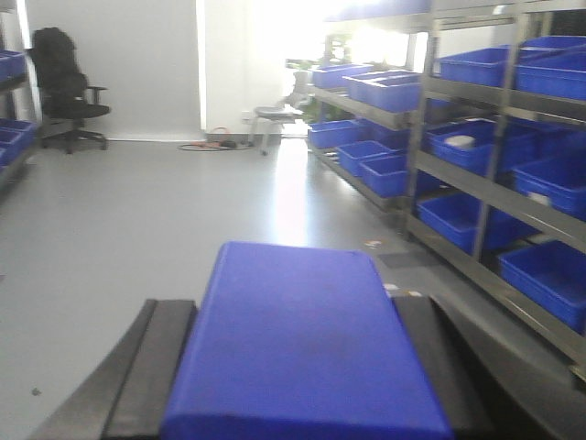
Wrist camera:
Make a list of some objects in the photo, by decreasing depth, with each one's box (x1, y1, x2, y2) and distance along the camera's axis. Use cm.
blue plastic bin: [336, 140, 402, 177]; 353.4 cm
blue plastic bin: [0, 129, 24, 165]; 303.2 cm
blue plastic bin: [361, 155, 441, 197]; 278.8 cm
blue plastic bin: [365, 72, 421, 113]; 276.8 cm
blue plastic bin: [418, 193, 537, 254]; 255.3 cm
blue plastic bin: [429, 120, 538, 175]; 216.5 cm
blue plastic bin: [439, 46, 548, 87]; 203.7 cm
blue plastic bin: [499, 241, 586, 335]; 194.2 cm
blue plastic bin: [514, 152, 586, 220]; 191.8 cm
metal shelving rack: [406, 0, 586, 380]; 190.8 cm
blue plastic bin: [516, 51, 586, 100]; 163.3 cm

